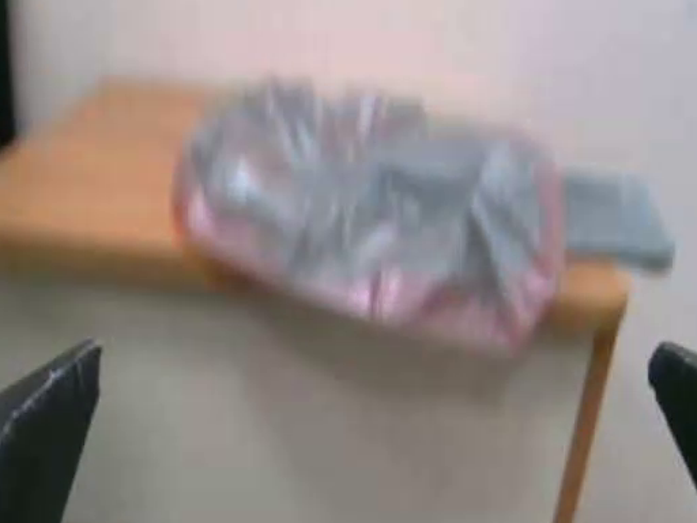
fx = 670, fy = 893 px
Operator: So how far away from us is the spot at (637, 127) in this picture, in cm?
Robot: around 70.4 centimetres
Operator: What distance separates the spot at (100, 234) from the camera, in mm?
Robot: around 352 millimetres
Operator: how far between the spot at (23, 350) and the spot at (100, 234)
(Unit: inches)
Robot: around 3.2 inches
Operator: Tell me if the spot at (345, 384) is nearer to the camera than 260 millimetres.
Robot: no
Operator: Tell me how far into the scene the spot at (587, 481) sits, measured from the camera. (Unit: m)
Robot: around 0.821 metres
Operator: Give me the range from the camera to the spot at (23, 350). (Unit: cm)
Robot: around 37.9 centimetres
